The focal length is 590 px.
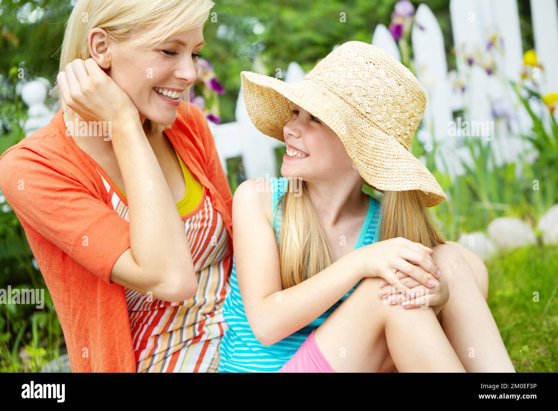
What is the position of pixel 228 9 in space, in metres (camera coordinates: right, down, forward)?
(-0.35, -1.33, 4.03)

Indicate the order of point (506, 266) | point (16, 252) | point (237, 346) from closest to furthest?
point (237, 346)
point (16, 252)
point (506, 266)

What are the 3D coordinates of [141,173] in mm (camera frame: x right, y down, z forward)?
(-391, -92, 1689)

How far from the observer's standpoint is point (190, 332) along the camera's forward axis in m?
1.99

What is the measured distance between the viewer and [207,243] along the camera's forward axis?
2.01 metres

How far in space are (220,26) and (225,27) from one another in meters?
0.04

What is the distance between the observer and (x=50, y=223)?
1640mm

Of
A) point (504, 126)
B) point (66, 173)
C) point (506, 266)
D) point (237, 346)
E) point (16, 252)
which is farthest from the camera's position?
point (504, 126)

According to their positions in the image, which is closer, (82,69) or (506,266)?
(82,69)

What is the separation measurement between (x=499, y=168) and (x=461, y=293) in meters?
2.34

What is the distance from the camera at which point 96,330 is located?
5.84ft

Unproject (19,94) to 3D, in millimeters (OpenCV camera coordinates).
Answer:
(-1478, -629, 3375)

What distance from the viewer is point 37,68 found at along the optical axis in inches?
137

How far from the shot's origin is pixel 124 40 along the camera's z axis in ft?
5.75

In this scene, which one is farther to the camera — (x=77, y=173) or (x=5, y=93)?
(x=5, y=93)

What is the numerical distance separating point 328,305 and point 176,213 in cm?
52

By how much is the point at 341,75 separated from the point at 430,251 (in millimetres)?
632

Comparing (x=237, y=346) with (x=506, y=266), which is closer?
(x=237, y=346)

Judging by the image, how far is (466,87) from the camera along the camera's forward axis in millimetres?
4016

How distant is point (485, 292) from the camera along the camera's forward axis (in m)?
2.12

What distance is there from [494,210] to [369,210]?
195 cm

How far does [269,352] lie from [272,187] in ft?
1.84

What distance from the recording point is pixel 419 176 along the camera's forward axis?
194 centimetres
